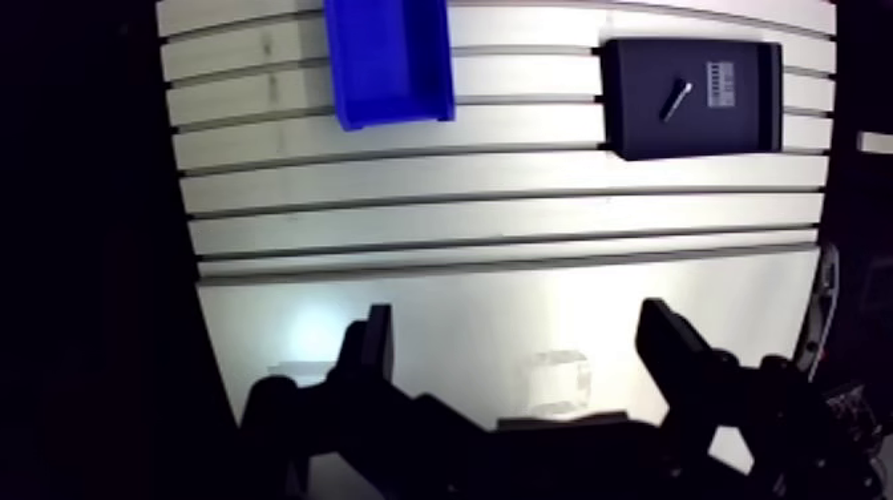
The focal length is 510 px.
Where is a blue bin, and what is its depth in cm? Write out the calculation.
Location: (388, 33)
Edge pixels: (330, 66), (450, 56)
Apparent span = √((450 - 330)² + (66 - 56)²) = 120 px
Physical span ≈ 10.1 cm
Depth = focal length × physical span / apparent span = 510 × 10.1 / 120 = 42.9 cm
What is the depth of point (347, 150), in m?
0.506
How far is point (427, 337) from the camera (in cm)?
57.5
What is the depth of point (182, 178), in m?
0.514
